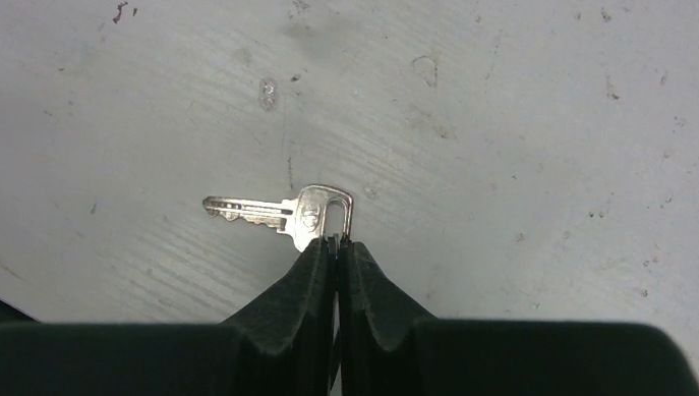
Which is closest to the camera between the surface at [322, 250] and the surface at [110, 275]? the surface at [322, 250]
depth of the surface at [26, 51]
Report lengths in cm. about 15.7 cm
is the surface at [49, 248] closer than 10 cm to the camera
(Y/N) N
